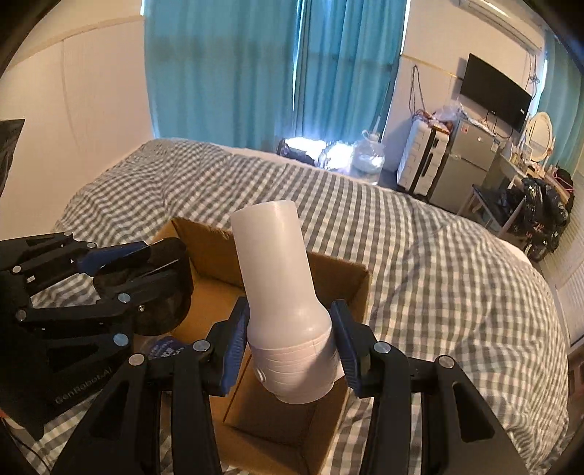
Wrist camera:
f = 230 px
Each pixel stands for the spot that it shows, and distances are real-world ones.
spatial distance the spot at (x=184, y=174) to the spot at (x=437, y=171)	178.5 cm.
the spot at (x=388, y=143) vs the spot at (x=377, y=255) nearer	The spot at (x=377, y=255).
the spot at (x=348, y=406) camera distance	19.0 cm.
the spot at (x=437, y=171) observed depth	146.1 cm.
